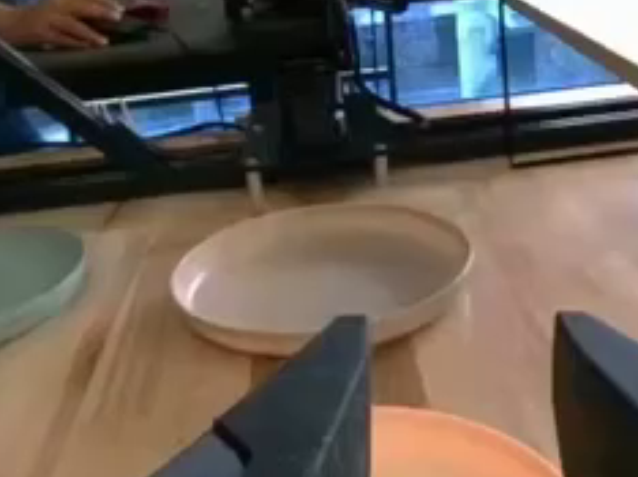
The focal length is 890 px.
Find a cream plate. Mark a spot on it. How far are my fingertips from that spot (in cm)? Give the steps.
Where the fingertips would meet: pixel (467, 349), depth ≈ 10.9 cm
Cream plate: pixel (306, 265), depth ≈ 58.9 cm
Forward = object depth − fingertip depth = 58.9 − 10.9 = 48.0 cm
Right of the fingertips ≈ -6.0 cm
Down from the fingertips ≈ 2.6 cm
Distance = √(forward² + right² + down²) = √(48.0² + (-6.0)² + 2.6²) = 48.4 cm
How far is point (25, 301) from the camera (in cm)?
57.4
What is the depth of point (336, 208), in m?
0.644
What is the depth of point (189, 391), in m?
0.457
